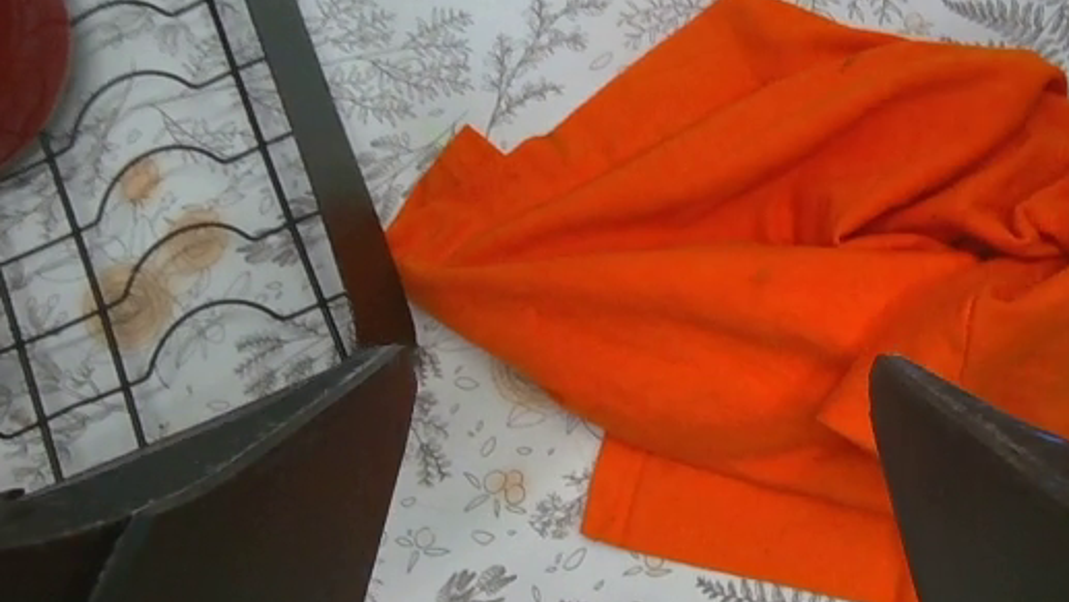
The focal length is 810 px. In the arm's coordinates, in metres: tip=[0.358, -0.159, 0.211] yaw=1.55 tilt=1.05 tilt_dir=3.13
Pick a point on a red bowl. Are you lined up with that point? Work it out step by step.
Red bowl: at (34, 17)
Where the gripper would land if lowered straight down: (653, 394)
Gap right in the image ~ -0.261 m
Gap up in the image ~ 0.156 m
Image right, in the arm's axes = (cos(yaw), sin(yaw)) = (cos(1.55), sin(1.55)) = (0.021, 1.000)
Image up, in the arm's axes = (-sin(yaw), cos(yaw)) = (-1.000, 0.021)
Move = gap right * image right + gap up * image up = -0.261 * (0.021, 1.000) + 0.156 * (-1.000, 0.021) = (-0.161, -0.258) m
Target = tip + move = (0.358, -0.159) + (-0.161, -0.258) = (0.197, -0.417) m
Length of the move = sqrt((-0.161)**2 + (-0.258)**2) = 0.304 m
Lined up (within 0.02 m)? 0.304 >= 0.02, so no
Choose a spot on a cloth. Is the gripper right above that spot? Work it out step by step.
Cloth: at (797, 197)
Where the gripper would land if lowered straight down: (653, 394)
Gap right in the image ~ 0.056 m
Gap up in the image ~ 0.077 m
Image right, in the arm's axes = (cos(yaw), sin(yaw)) = (cos(1.55), sin(1.55)) = (0.021, 1.000)
Image up, in the arm's axes = (-sin(yaw), cos(yaw)) = (-1.000, 0.021)
Move = gap right * image right + gap up * image up = 0.056 * (0.021, 1.000) + 0.077 * (-1.000, 0.021) = (-0.076, 0.058) m
Target = tip + move = (0.358, -0.159) + (-0.076, 0.058) = (0.282, -0.101) m
Length of the move = sqrt((-0.076)**2 + 0.058**2) = 0.096 m
Lined up (within 0.02 m)? 0.096 >= 0.02, so no
